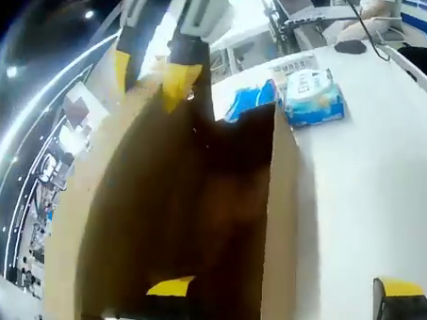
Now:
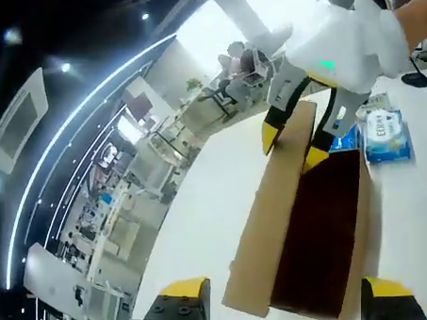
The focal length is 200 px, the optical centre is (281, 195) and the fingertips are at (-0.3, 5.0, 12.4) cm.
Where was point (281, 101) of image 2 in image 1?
[134, 16]
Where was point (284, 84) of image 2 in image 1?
out of view
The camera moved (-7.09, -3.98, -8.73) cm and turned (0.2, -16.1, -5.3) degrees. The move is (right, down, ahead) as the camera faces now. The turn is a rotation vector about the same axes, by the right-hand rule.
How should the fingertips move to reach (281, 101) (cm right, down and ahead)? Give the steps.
In image 1: (134, 16)
Lens distortion: too large to triangulate
Estimated depth: about 19.3 cm
Right of the camera: about 0.0 cm
Down from the camera: about -9.9 cm
Offset = (right, down, depth) - fingertips = (0.0, -9.9, 19.3) - (-0.3, 5.0, 12.4) = (0.3, -14.9, 6.9) cm
If I closed now, would that point be between the fingertips? no
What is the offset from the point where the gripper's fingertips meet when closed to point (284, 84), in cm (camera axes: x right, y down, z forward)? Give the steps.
In image 1: out of view, so can't triangulate
Estimated depth: about 18.0 cm
Right of the camera: about 0.3 cm
Down from the camera: about -11.2 cm
Offset = (right, down, depth) - fingertips = (0.3, -11.2, 18.0) - (-0.3, 5.0, 12.4) = (0.6, -16.2, 5.6) cm
If I closed now, would that point be between the fingertips? no
